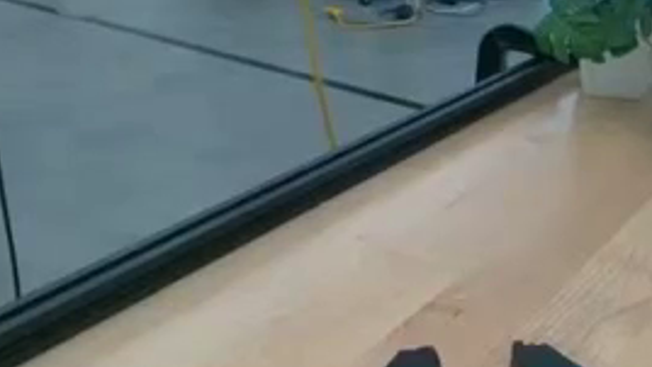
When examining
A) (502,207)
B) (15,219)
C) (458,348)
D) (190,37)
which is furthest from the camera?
(190,37)

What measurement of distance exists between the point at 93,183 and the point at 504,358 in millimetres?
1988

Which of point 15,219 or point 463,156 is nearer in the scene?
point 463,156

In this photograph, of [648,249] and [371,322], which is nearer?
[371,322]

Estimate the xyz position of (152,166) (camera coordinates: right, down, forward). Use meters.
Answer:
(-0.488, -0.045, 2.290)

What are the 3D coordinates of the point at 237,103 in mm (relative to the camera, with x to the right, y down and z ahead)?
(-296, -270, 2742)

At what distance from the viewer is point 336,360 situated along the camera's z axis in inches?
13.43

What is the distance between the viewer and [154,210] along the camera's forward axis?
6.673 ft

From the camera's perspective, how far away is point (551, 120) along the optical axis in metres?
0.59

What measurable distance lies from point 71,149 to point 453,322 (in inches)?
86.91

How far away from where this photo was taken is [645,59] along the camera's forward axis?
58.7 cm

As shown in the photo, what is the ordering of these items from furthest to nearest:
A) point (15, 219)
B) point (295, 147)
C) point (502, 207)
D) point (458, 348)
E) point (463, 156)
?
1. point (295, 147)
2. point (15, 219)
3. point (463, 156)
4. point (502, 207)
5. point (458, 348)

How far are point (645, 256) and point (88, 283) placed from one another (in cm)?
28.6

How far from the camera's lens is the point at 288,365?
0.34 meters

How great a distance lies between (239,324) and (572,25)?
14.15 inches

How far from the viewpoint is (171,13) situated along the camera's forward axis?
365.8 cm

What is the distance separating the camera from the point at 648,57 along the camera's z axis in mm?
585

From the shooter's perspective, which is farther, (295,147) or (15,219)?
(295,147)

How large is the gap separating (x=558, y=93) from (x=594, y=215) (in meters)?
0.22

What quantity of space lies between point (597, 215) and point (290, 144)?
1.96 meters

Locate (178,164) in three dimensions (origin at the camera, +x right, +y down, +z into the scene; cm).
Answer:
(-41.5, -5.3, 230.3)

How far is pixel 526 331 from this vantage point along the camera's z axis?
1.161 feet

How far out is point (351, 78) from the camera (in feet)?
9.46
